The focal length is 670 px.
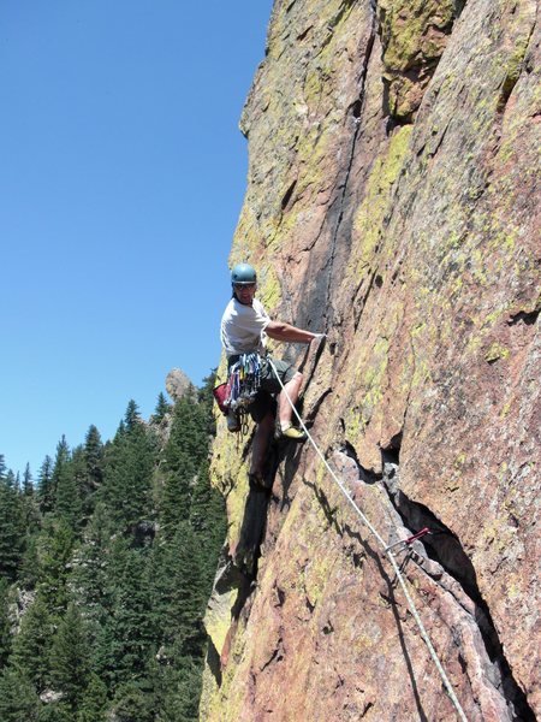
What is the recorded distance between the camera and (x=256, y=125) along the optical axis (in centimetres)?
1334

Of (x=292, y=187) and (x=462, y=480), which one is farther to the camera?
(x=292, y=187)

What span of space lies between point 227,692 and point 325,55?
943cm

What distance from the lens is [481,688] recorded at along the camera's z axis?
3.68 meters

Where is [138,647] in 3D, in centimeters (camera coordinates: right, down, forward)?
(-1258, 2741, 6378)

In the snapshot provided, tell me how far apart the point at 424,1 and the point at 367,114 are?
1797 mm

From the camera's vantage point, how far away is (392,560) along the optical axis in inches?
178

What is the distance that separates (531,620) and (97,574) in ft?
259

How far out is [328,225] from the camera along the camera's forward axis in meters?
8.95

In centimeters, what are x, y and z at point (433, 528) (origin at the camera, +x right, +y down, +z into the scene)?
(111, 114, 455)

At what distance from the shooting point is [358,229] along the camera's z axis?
8.02m

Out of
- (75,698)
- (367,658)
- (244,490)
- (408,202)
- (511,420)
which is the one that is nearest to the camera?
(511,420)

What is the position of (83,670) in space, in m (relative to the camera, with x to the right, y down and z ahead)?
(-16.36, 27.10, 58.41)

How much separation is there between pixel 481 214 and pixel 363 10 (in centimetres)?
627

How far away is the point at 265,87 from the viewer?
13.5 m

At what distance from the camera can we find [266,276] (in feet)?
34.2

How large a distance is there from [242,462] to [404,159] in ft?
17.1

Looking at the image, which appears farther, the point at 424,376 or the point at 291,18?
the point at 291,18

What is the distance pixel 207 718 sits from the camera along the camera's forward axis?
402 inches

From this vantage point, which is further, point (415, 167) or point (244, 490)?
point (244, 490)

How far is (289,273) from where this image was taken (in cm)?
965

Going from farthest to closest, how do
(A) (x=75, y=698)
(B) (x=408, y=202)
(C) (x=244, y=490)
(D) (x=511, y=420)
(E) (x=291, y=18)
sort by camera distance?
1. (A) (x=75, y=698)
2. (E) (x=291, y=18)
3. (C) (x=244, y=490)
4. (B) (x=408, y=202)
5. (D) (x=511, y=420)

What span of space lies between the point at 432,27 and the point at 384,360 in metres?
3.85
